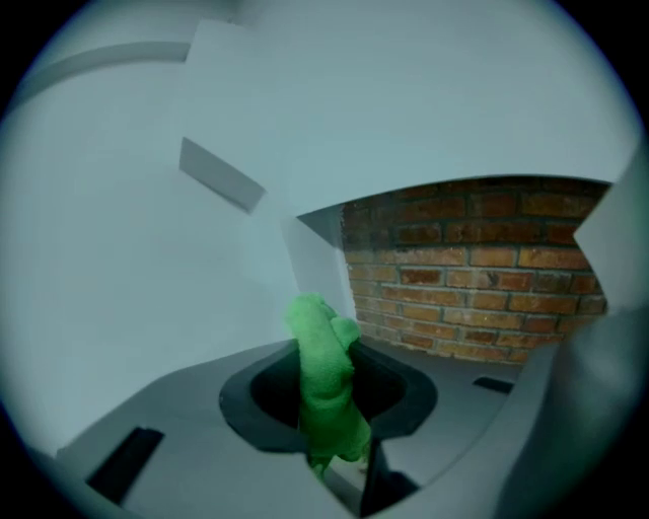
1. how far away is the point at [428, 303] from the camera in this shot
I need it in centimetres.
~37.9 centimetres.
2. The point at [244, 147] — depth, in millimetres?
~270 millimetres.
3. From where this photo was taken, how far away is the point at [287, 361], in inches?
~2.9 inches.
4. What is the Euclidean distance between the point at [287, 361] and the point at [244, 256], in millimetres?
~420 millimetres.
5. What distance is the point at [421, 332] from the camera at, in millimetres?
~416 millimetres.
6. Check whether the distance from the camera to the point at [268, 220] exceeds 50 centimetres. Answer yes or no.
No.
